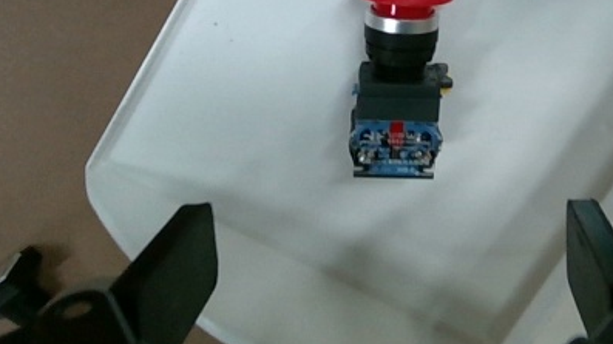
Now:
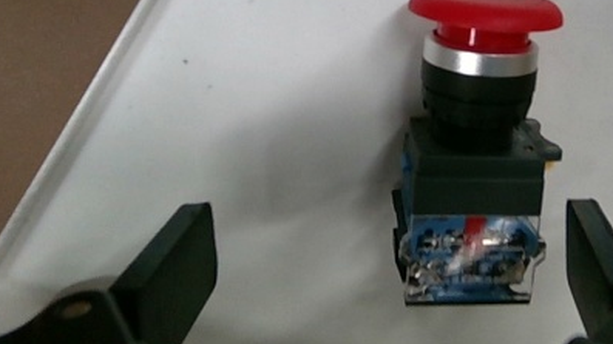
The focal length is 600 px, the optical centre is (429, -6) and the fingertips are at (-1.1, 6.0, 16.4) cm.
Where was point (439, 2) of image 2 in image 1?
out of view
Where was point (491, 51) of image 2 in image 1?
[406, 18]
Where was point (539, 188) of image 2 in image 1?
[437, 105]
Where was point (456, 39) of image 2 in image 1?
[383, 10]
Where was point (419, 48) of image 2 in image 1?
[363, 16]
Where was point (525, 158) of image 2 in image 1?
[430, 85]
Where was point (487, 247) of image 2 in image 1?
[404, 141]
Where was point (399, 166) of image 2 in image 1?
[350, 91]
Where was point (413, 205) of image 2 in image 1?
[357, 114]
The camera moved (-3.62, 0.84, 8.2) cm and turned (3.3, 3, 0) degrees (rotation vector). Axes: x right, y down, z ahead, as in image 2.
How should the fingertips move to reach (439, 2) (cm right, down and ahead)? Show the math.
Same point in image 1: out of view, so can't triangulate
Depth ~ 14.9 cm
Right of the camera = (x - centre x) * depth / focal length = (439 - 429) * 14.9 / 600 = 0.2 cm
Down from the camera = (y - centre y) * depth / focal length = (2 - (-6)) * 14.9 / 600 = 0.2 cm
Offset = (right, down, depth) - fingertips = (0.2, 0.2, 14.9) - (-1.1, 6.0, 16.4) = (1.3, -5.8, -1.5) cm
If I closed now, would that point be between the fingertips? no
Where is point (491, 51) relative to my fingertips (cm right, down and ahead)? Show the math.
Same point in image 1: (406, 18)
Lens distortion: small
Corrected for the turn = (406, 18) rotated by (-3.3, -3, 0) degrees = (374, 53)
Shift in x = 374 - 491 = -117 px
Pixels from centre = 374 - 429 = -55 px
Depth = (focal length * move right - pixels from centre * move ahead) / shift = (600 * (-3.62) - (-55) * 8.2) / (-117) = (-2172 - (-451)) / (-117) = -1721 / (-117) = 14.7 cm
Right of the camera = (x - centre x) * depth / focal length = (491 - 429) * 14.7 / 600 = 1.5 cm
Down from the camera = (y - centre y) * depth / focal length = (51 - (-6)) * 14.7 / 600 = 1.4 cm
Offset = (right, down, depth) - fingertips = (1.5, 1.4, 14.7) - (-1.1, 6.0, 16.4) = (2.6, -4.6, -1.7) cm
If I closed now, would that point be between the fingertips? no
